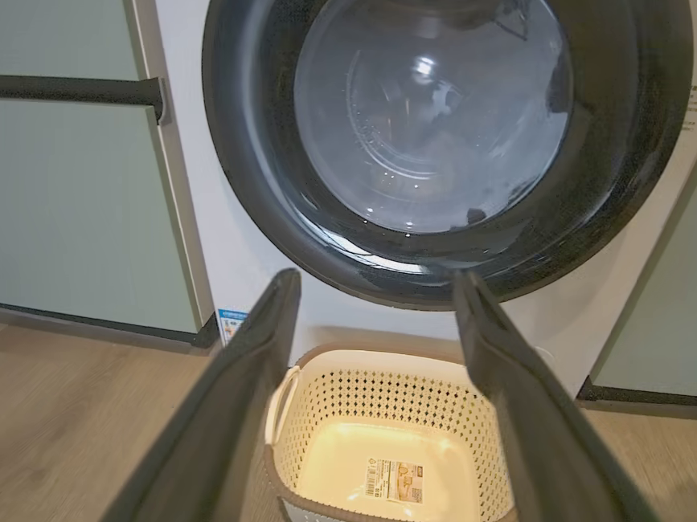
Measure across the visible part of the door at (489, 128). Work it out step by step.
True size ~ 47.7 cm
Edges: (210, 128), (680, 128)
Size in pixels = 680 - 210 = 470 px
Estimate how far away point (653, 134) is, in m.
0.369
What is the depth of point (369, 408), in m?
0.622
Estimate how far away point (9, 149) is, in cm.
53.4
